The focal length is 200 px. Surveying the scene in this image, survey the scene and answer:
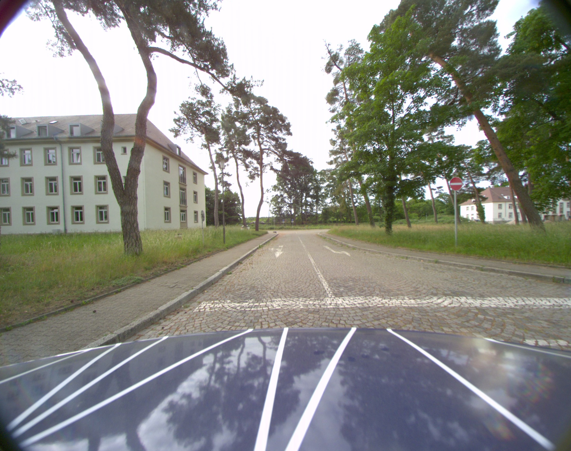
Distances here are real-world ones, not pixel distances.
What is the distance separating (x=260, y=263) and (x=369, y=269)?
435 cm

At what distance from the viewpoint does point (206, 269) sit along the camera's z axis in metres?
7.28

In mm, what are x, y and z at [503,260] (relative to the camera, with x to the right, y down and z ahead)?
(7634, 1145, 7070)

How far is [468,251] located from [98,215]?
3385cm

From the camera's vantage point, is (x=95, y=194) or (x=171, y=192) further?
(x=171, y=192)

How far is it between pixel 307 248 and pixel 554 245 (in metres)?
10.0

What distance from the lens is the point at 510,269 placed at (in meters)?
6.55

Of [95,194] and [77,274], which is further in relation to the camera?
[95,194]

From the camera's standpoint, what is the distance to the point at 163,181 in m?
26.9

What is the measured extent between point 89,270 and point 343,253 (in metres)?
10.1

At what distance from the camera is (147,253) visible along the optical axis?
7646 millimetres

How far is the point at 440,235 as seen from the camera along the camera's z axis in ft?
32.7

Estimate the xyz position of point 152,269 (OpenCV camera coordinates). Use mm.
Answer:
(-4338, 1357, 6466)

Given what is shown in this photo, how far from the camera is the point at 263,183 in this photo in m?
29.2

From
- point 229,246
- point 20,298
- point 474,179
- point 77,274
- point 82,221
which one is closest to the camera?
point 20,298

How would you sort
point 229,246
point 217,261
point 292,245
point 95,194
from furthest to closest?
1. point 95,194
2. point 292,245
3. point 229,246
4. point 217,261

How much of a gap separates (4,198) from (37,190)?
4.16 m

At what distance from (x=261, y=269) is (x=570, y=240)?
33.9 feet

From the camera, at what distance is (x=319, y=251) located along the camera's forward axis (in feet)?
39.2

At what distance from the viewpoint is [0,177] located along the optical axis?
24042 mm

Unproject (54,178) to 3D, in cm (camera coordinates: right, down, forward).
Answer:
(-2773, -584, 2394)

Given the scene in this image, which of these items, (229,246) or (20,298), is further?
(229,246)

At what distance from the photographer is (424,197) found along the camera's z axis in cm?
1427
